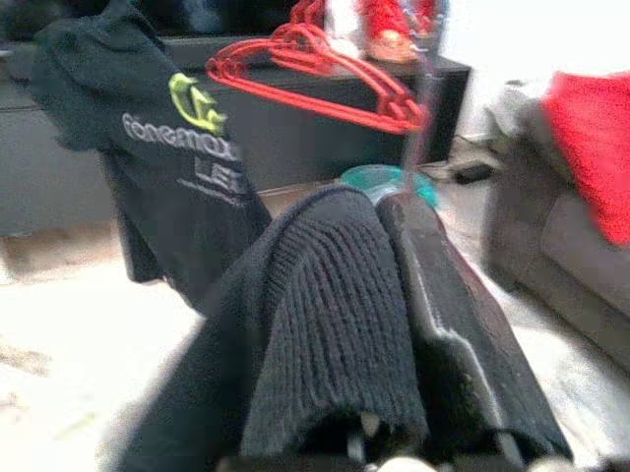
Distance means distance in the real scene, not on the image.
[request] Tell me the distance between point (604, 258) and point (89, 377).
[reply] 119.4 cm
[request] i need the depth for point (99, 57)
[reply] 50.7 cm
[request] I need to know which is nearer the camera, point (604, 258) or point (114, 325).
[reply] point (604, 258)
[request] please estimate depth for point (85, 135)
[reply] 58.2 cm
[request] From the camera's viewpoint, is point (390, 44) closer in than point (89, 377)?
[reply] no
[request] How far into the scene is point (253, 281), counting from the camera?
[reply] 8.1 cm
